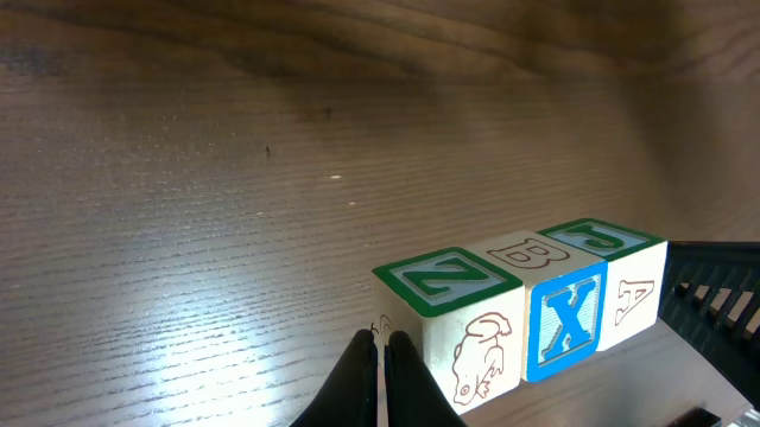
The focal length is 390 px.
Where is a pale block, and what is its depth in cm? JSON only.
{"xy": [561, 272], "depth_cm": 10.0}
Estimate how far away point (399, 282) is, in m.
0.10
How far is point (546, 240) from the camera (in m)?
0.12
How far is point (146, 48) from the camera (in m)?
0.16
